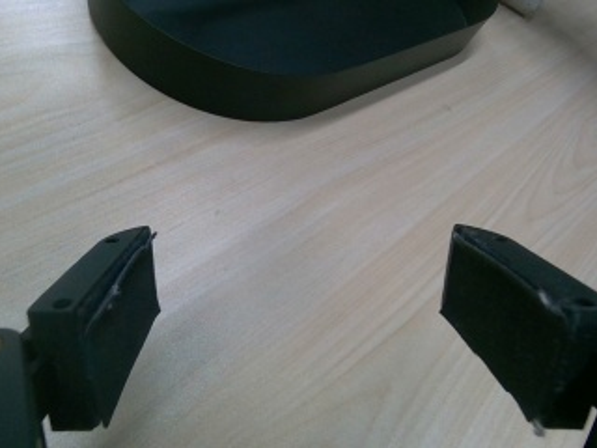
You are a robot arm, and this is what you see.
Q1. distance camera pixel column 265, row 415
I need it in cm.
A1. 13.1 centimeters.

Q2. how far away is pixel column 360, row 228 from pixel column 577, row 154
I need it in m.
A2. It's about 0.203 meters.

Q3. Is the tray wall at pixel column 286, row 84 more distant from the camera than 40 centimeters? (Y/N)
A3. N

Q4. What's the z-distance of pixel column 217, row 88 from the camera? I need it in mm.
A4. Somewhere near 172 millimeters.

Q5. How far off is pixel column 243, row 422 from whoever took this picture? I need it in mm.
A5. I'd estimate 127 millimeters.

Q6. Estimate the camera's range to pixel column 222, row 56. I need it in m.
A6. Depth: 0.206 meters.

